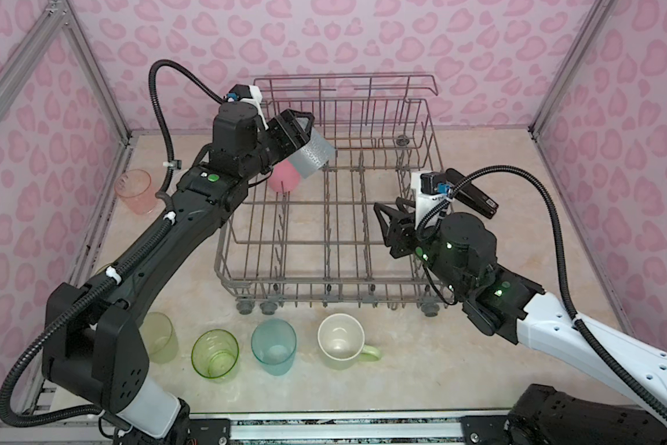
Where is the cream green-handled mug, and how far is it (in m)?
(341, 344), 0.844 m
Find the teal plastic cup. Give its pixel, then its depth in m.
(274, 343), 0.853 m
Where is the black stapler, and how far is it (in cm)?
(478, 197), 103.7 cm
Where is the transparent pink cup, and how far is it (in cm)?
(144, 197), 103.0 cm
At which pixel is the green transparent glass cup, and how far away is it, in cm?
(215, 354), 84.2 cm
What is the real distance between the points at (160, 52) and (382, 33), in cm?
54.7
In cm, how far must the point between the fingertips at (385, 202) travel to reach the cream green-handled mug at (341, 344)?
30.0
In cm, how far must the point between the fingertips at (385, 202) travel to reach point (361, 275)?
22.0
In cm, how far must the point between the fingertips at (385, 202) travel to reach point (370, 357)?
27.4
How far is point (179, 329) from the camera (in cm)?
87.7
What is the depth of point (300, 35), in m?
1.039
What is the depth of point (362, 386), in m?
0.809
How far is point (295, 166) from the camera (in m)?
0.788
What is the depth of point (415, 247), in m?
0.678
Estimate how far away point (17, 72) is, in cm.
78.3
